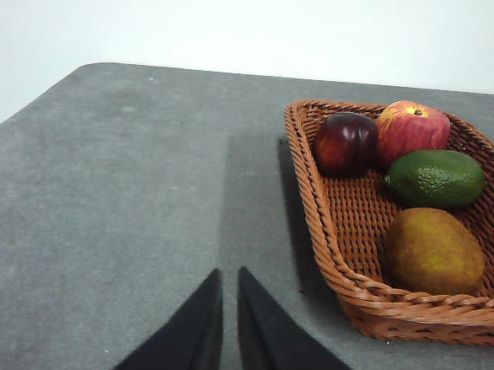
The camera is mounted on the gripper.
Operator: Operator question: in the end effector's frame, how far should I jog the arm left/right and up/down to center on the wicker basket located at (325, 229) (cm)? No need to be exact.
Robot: 6 cm right / 4 cm down
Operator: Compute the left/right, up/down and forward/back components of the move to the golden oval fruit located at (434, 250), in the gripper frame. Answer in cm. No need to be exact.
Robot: 13 cm right / 5 cm down / 11 cm forward
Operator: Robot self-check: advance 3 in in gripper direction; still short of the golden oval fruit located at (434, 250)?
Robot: Yep
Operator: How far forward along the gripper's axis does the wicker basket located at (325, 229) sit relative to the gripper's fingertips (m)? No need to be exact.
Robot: 0.11 m
